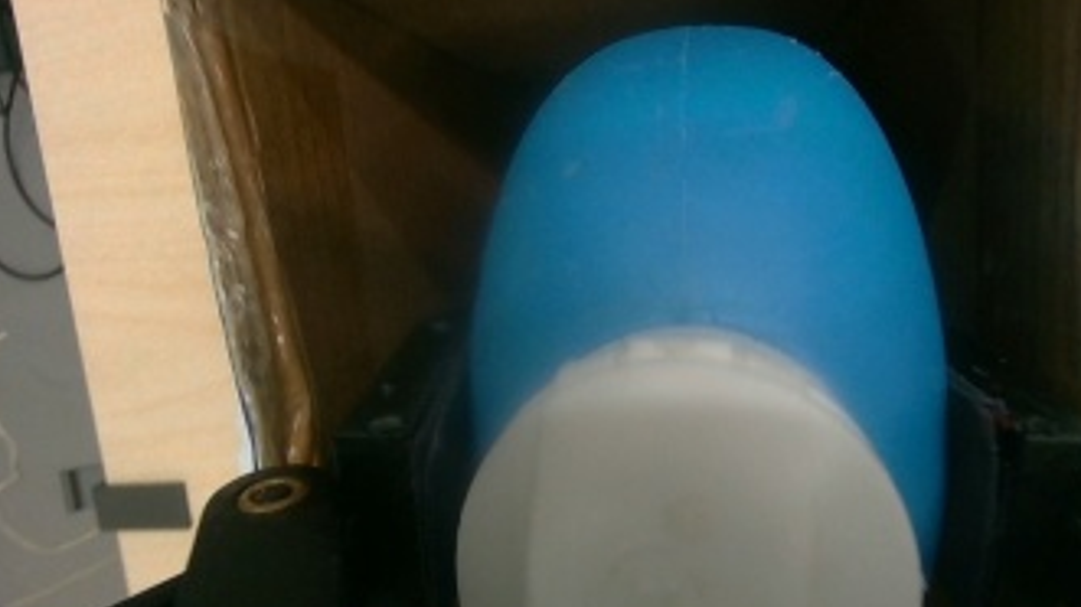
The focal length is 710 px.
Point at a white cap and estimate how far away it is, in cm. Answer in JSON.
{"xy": [690, 549], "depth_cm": 5.8}
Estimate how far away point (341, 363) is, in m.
0.087
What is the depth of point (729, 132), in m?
0.075
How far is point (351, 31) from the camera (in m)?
0.090
